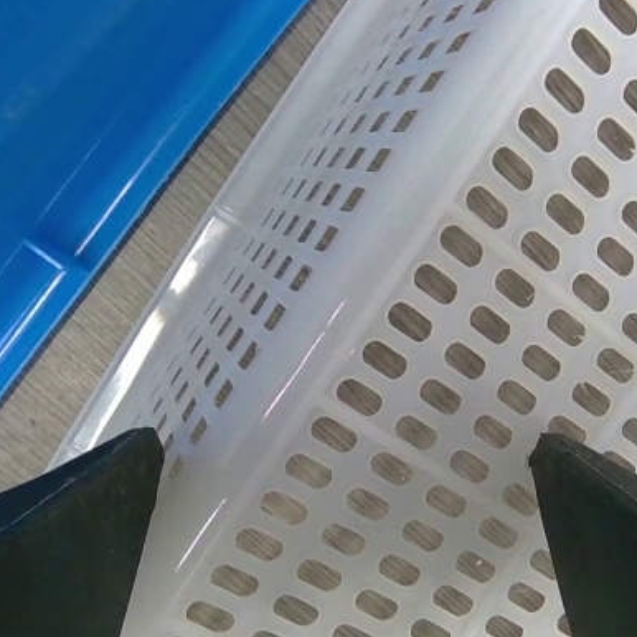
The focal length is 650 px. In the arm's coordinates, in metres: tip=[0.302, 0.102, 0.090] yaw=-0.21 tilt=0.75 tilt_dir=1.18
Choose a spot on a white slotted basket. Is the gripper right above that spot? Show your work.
White slotted basket: at (580, 203)
Spot straight below the gripper: (346, 446)
Gap right in the image ≈ 0.042 m
Gap up in the image ≈ 0.052 m
Image right, in the arm's axes = (cos(yaw), sin(yaw)) = (cos(-0.21), sin(-0.21)) = (0.978, -0.208)
Image up, in the arm's axes = (-sin(yaw), cos(yaw)) = (0.208, 0.978)
Move = gap right · image right + gap up · image up = 0.042 · (0.978, -0.208) + 0.052 · (0.208, 0.978) = (0.052, 0.042) m
Target = tip + move = (0.302, 0.102) + (0.052, 0.042) = (0.354, 0.144) m
Distance to move = √(0.052² + 0.042²) = 0.067 m
Lined up (within 0.02 m)? 0.067 ≥ 0.02, so no
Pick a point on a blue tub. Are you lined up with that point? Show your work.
Blue tub: at (22, 104)
Spot straight below the gripper: (346, 446)
Gap right in the image ≈ -0.089 m
Gap up in the image ≈ 0.092 m
Image right, in the arm's axes = (cos(yaw), sin(yaw)) = (cos(-0.21), sin(-0.21)) = (0.978, -0.208)
Image up, in the arm's axes = (-sin(yaw), cos(yaw)) = (0.208, 0.978)
Move = gap right · image right + gap up · image up = -0.089 · (0.978, -0.208) + 0.092 · (0.208, 0.978) = (-0.068, 0.108) m
Target = tip + move = (0.302, 0.102) + (-0.068, 0.108) = (0.234, 0.210) m
Distance to move = √((-0.068)² + 0.108²) = 0.128 m
Lined up (within 0.02 m)? 0.128 ≥ 0.02, so no
